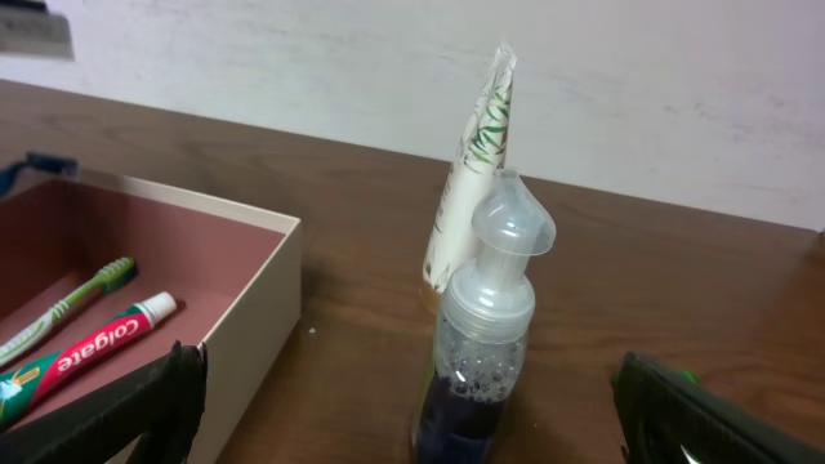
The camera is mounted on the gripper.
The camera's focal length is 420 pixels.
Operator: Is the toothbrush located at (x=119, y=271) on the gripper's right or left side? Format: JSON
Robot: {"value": "left"}
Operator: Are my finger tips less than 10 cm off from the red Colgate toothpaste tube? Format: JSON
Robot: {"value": false}
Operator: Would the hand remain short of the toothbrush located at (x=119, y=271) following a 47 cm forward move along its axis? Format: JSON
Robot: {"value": false}
